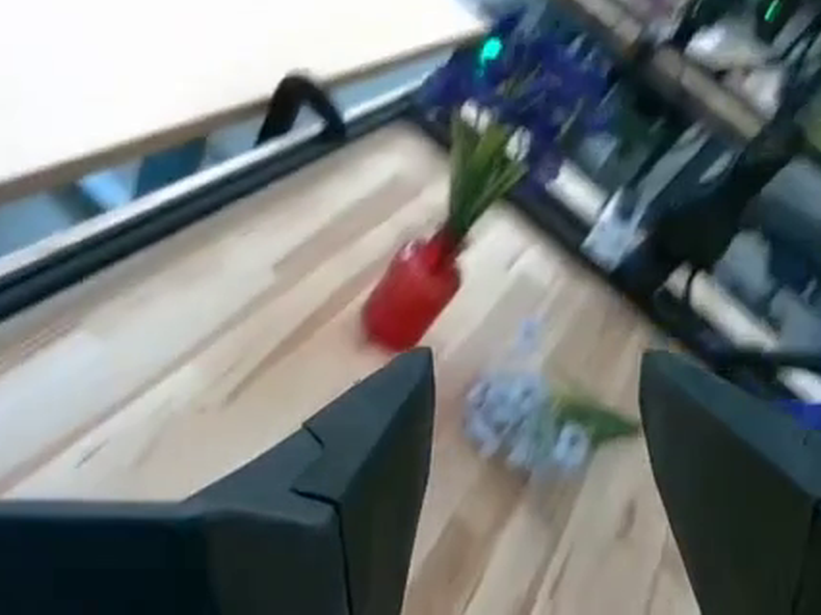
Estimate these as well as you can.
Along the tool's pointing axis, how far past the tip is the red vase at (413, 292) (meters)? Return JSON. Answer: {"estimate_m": 0.380}
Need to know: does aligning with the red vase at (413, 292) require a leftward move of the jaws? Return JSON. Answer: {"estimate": true}
